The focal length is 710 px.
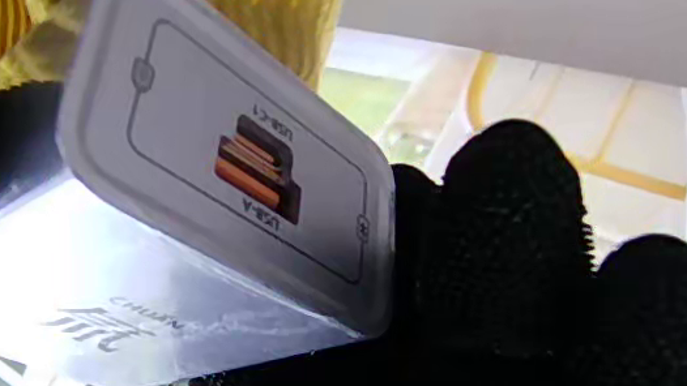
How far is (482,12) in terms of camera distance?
505 millimetres

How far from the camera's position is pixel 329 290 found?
0.098 metres

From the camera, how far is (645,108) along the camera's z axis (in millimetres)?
491

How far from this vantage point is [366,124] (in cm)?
56.9

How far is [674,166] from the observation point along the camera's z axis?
18.67 inches

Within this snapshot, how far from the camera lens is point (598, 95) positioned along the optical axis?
0.504 m

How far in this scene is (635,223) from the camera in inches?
18.47

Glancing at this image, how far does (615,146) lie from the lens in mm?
489

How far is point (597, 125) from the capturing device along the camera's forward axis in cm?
49.7
